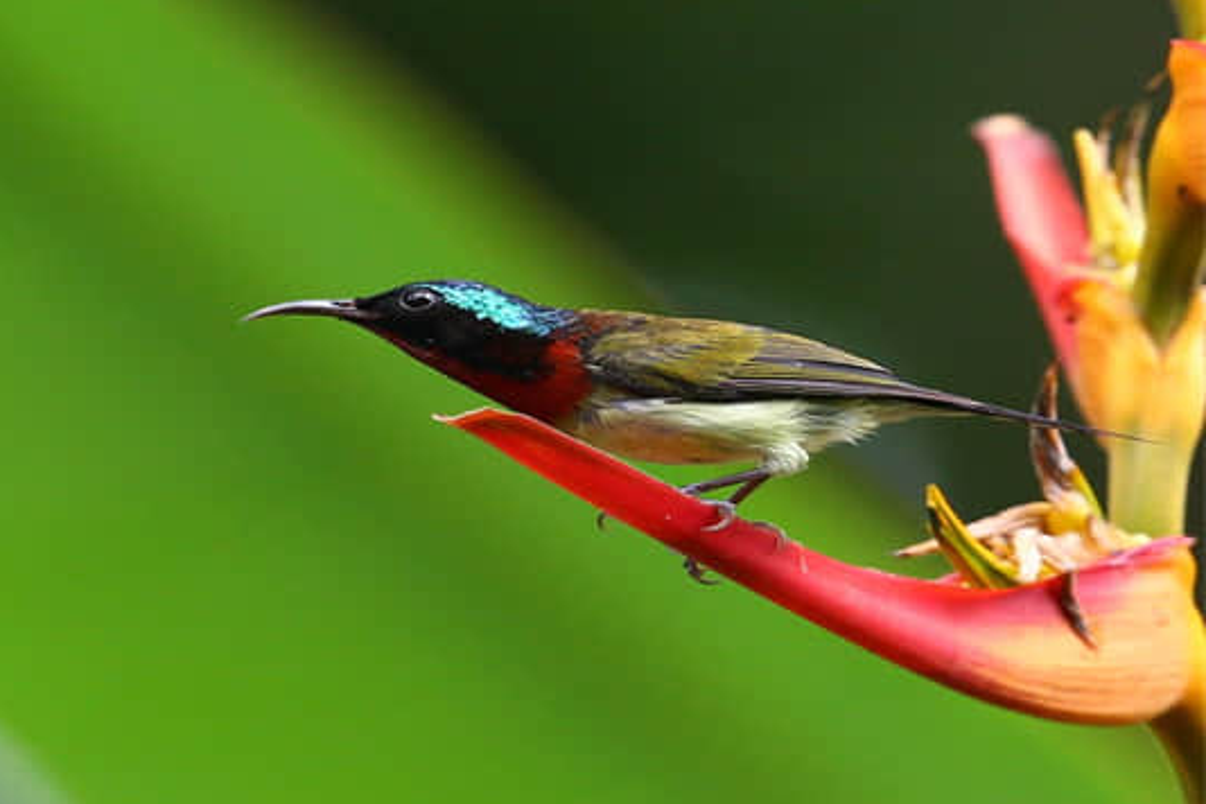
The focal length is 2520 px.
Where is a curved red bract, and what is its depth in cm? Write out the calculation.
Location: (915, 613)
Edges: (455, 423), (1180, 680)
Apparent size = √((1180 − 455)² + (680 − 423)²) = 769 px
Real size ≈ 9.1 cm
Distance = focal length × real size / apparent size = 2520 × 9.1 / 769 = 29.8 cm
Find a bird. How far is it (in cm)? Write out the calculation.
Location: (649, 376)
Edges: (249, 315), (1096, 430)
Apparent size = √((1096 − 249)² + (430 − 315)²) = 855 px
Real size ≈ 12.3 cm
Distance = focal length × real size / apparent size = 2520 × 12.3 / 855 = 36.3 cm
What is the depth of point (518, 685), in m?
0.434
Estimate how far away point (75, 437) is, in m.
0.416
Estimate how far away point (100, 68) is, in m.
0.416
